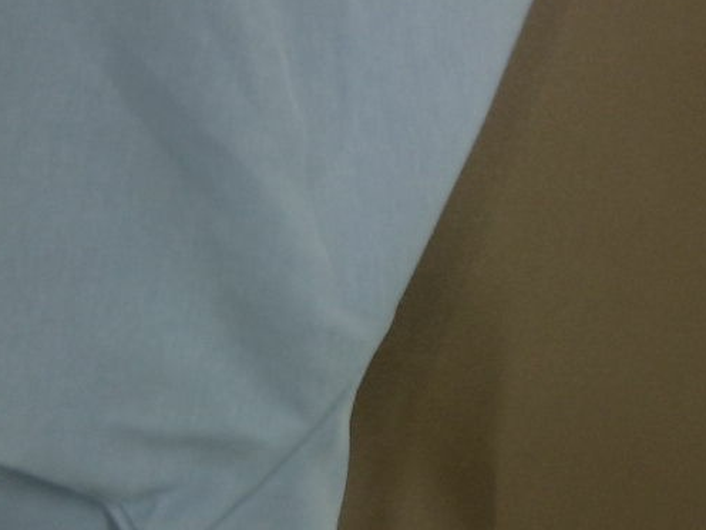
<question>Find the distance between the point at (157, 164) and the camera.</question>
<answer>13.9 cm</answer>
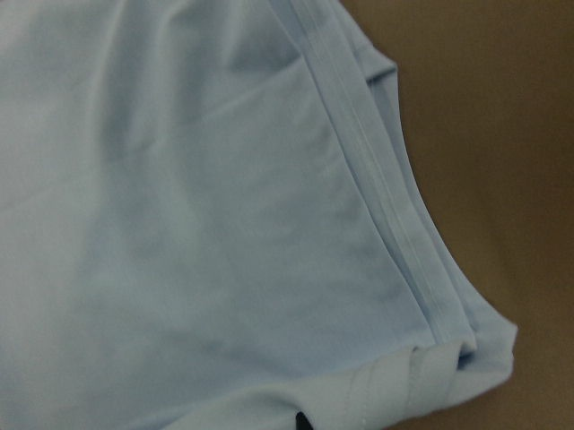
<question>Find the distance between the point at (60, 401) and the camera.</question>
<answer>30.0 cm</answer>
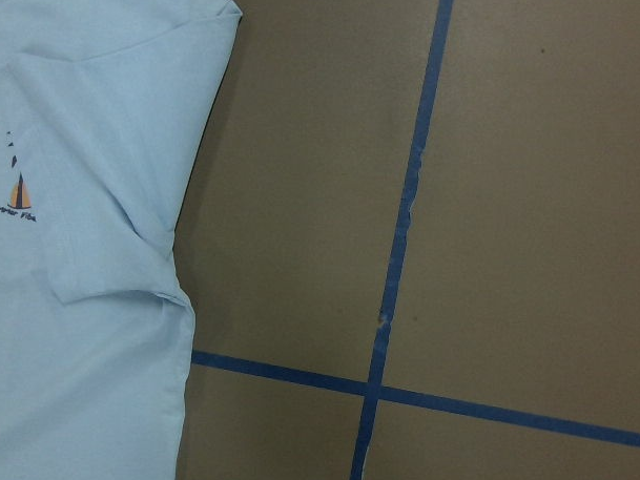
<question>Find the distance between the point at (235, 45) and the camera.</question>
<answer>35.9 cm</answer>
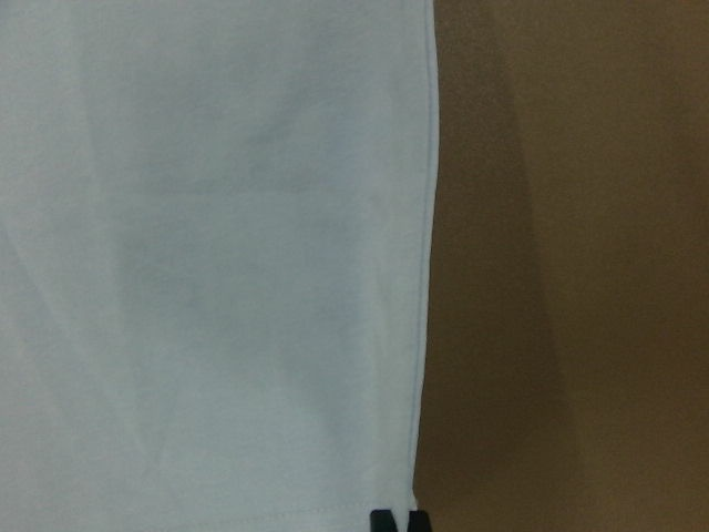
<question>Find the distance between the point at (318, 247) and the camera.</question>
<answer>19.0 cm</answer>
